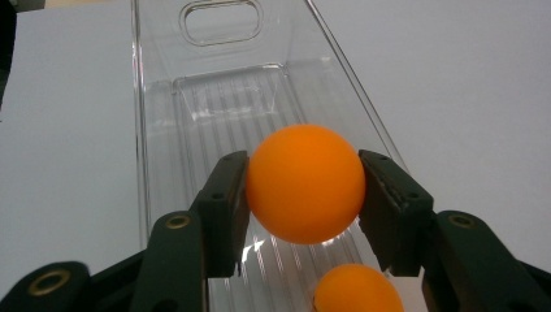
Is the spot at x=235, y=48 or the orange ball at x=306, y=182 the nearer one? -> orange ball at x=306, y=182
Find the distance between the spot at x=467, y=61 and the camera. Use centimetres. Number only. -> 25.0
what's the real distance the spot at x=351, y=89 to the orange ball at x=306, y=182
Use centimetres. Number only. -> 17.4
